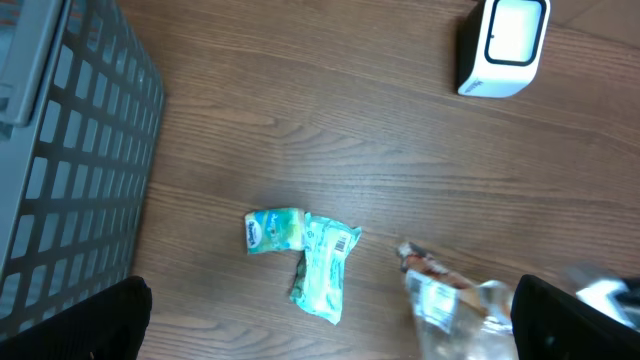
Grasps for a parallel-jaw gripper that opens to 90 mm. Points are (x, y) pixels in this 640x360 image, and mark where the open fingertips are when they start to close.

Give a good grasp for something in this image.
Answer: [[286, 278], [348, 265]]

